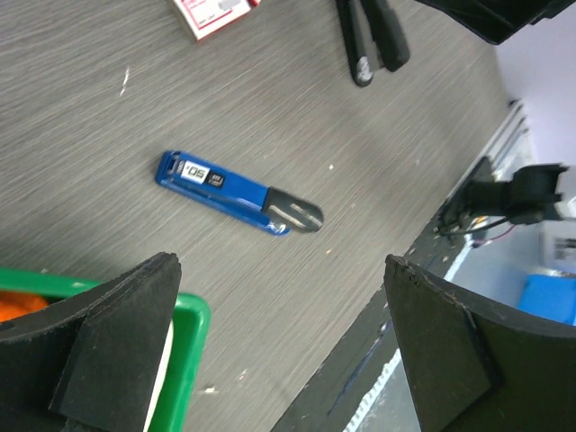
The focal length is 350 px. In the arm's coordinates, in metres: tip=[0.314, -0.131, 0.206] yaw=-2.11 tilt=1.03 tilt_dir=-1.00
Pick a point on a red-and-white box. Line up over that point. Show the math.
Red-and-white box: at (204, 17)
Going straight down, the gripper lands at: (148, 237)
Error right in the image ≈ 0.041 m
Error up in the image ≈ 0.195 m
Image right, in the arm's axes = (cos(yaw), sin(yaw)) = (cos(-2.11), sin(-2.11)) = (-0.513, -0.858)
Image up, in the arm's axes = (-sin(yaw), cos(yaw)) = (0.858, -0.513)
Move = error right · image right + error up · image up = 0.041 · (-0.513, -0.858) + 0.195 · (0.858, -0.513) = (0.146, -0.135) m
New position = tip + move = (0.314, -0.131) + (0.146, -0.135) = (0.460, -0.266) m
Length of the move = √(0.146² + (-0.135)²) = 0.199 m
Lined up before moving (within 0.02 m)? 0.199 ≥ 0.02, so no
